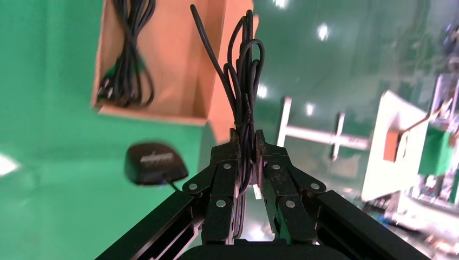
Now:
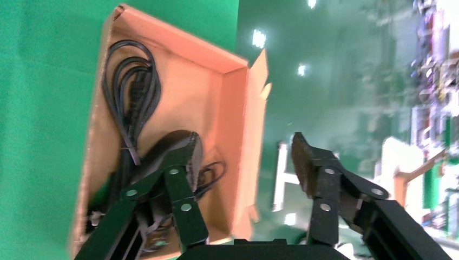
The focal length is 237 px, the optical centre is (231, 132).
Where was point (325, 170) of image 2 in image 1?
on the gripper
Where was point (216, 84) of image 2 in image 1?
[203, 2]
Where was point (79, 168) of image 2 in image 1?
[96, 49]
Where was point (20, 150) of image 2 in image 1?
[57, 29]
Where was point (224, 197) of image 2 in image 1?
[206, 93]
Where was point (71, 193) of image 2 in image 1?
[91, 65]
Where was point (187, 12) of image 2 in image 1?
out of view
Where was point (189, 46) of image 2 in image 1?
out of view
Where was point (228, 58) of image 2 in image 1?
out of view
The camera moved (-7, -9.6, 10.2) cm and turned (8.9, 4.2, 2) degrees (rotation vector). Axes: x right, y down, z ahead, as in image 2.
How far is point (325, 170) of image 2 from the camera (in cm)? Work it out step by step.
In image 1: it moves with the camera, so can't triangulate
Depth by eye ≈ 11.2 cm
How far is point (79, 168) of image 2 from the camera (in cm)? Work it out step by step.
In image 1: (96, 49)
Lens distortion: small
Without the rotation = (96, 49) rotated by (-8.9, -4.2, -2) degrees = (76, 91)
Disparity in y = 91 - 168 = -77 px
Pixels from centre = 91 - 132 = -41 px
Depth = (focal length * move down - pixels from centre * move ahead) / disparity = (237 * (-9.6) - (-41) * 10.2) / (-77) = (-2275.2 - (-418.2)) / (-77) = -1857 / (-77) = 24.1 cm
